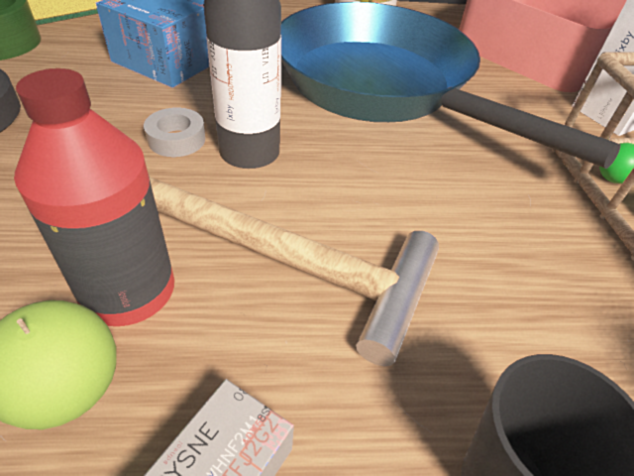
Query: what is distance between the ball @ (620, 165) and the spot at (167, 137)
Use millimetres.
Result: 426
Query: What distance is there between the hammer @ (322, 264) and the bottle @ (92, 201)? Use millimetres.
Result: 161
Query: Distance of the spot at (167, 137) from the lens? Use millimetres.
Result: 441
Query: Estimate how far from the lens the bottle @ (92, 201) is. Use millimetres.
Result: 244
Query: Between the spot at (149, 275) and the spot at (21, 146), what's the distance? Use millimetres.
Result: 250
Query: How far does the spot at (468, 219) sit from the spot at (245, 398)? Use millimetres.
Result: 259
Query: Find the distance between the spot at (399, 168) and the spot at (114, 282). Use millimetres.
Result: 285
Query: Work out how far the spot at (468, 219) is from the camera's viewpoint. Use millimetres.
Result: 419
